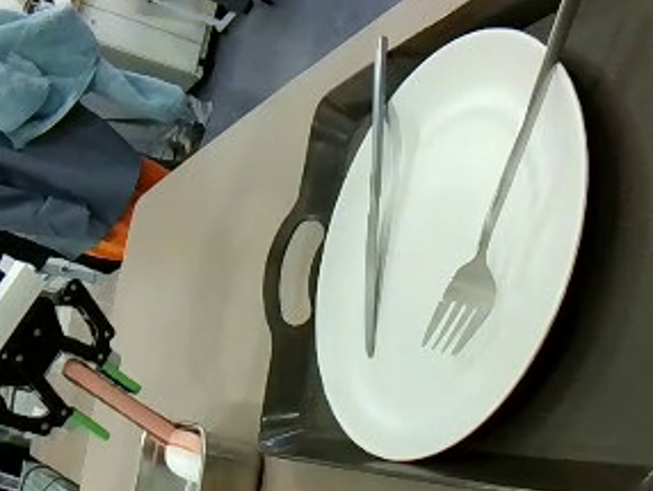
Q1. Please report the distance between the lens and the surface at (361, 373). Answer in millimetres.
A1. 520 mm.

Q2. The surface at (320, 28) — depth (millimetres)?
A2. 3149 mm.

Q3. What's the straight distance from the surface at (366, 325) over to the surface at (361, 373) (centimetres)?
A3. 3.3 cm.

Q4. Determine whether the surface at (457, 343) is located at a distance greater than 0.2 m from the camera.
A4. Yes.

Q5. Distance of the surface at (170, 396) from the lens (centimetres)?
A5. 91.7 cm.

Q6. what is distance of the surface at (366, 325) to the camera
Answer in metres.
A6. 0.536 m.

